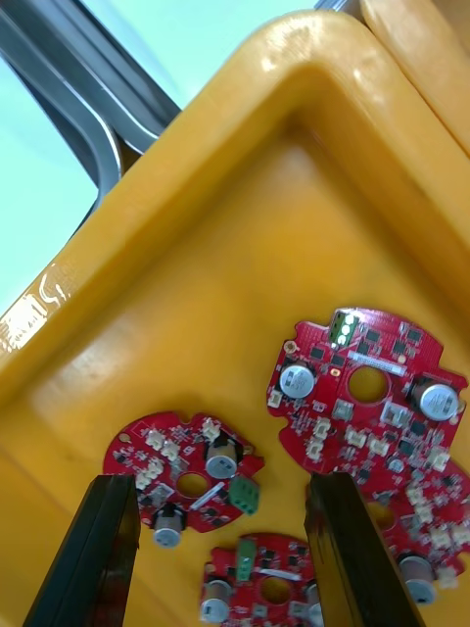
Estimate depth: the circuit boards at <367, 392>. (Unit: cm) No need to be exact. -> Approx. 20 centimeters
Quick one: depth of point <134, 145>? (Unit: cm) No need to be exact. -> Approx. 19 centimeters
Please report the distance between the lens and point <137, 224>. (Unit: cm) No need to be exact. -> Approx. 13 centimeters
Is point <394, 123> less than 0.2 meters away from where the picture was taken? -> Yes
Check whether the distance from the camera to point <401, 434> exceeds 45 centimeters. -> No
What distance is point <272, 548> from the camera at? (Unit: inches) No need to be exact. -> Approx. 9 inches
